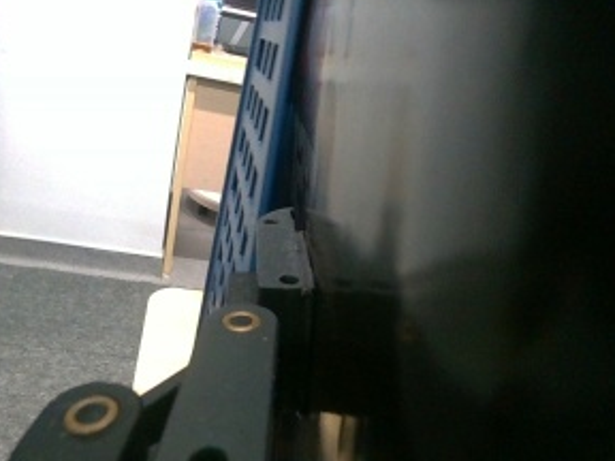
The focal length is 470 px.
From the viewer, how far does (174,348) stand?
353 millimetres

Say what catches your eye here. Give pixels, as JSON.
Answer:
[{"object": "dark magazine", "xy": [490, 231]}]

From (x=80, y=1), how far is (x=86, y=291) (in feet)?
2.713

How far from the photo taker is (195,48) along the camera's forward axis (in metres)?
1.315

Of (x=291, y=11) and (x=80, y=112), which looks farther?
(x=80, y=112)

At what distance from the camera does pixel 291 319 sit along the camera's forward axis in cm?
8.9

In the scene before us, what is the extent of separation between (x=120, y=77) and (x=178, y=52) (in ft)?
0.588

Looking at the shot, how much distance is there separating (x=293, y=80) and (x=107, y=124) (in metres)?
1.334

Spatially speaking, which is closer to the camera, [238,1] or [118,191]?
[118,191]

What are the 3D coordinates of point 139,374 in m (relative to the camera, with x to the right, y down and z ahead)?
(-0.118, 0.101, 0.315)

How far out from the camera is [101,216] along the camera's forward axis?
1409 mm

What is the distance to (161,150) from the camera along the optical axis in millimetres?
1367

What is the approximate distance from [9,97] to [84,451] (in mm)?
1469

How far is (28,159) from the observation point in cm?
128.9

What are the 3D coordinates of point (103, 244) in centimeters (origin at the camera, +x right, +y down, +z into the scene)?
(-66.5, 4.5, 144.9)

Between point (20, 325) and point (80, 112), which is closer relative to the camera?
point (20, 325)

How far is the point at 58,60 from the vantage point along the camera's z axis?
1200mm

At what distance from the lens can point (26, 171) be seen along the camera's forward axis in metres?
1.302
